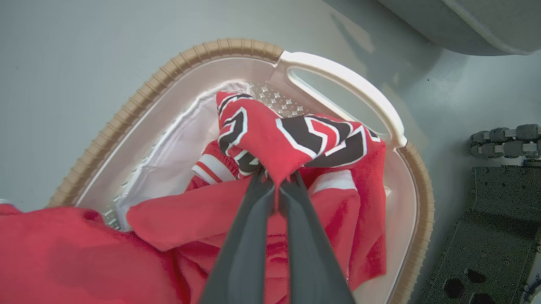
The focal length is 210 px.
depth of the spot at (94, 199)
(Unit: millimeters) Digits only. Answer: 141
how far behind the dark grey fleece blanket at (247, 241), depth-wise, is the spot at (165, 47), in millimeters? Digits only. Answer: Not in the image
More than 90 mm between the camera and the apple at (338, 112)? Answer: Not in frame
